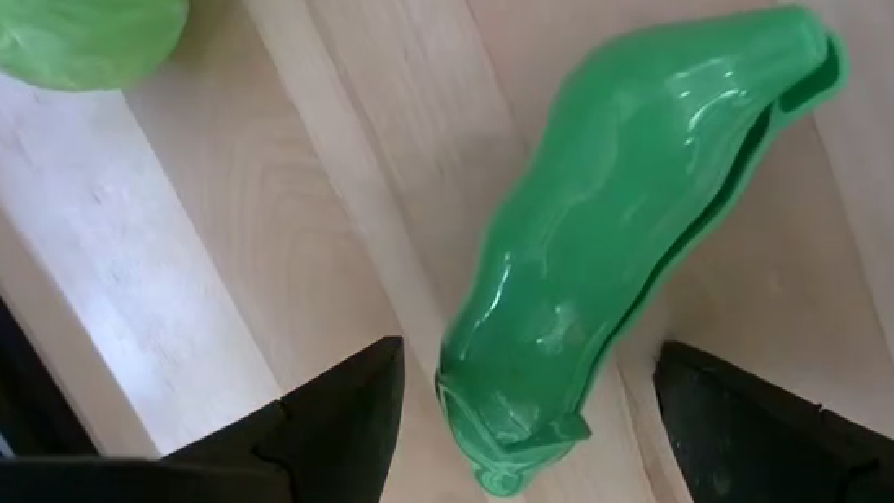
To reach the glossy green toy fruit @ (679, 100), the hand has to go right.
